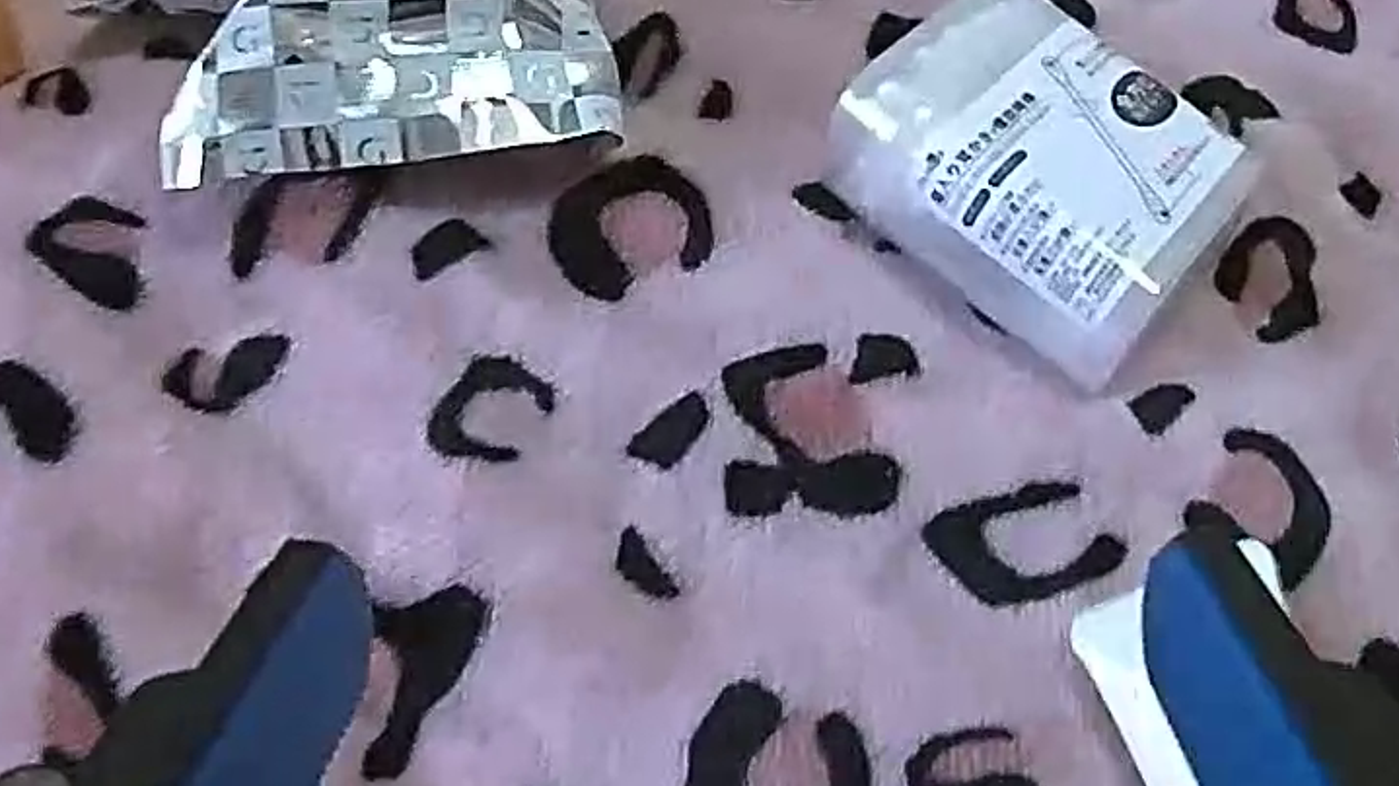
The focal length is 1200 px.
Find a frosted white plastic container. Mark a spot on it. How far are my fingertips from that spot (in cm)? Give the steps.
Where the fingertips would meet: at (755, 535), depth ≈ 13.1 cm
Frosted white plastic container: at (1024, 160), depth ≈ 23.9 cm
Ahead = object depth − fingertip depth = 23.9 − 13.1 = 10.8 cm
Right of the fingertips ≈ 5.4 cm
Down from the fingertips ≈ -4.8 cm
Distance = √(ahead² + right² + down²) = √(10.8² + 5.4² + (-4.8)²) = 13.0 cm
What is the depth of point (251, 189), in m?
0.244
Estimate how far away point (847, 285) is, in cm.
25.6
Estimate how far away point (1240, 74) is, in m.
0.311
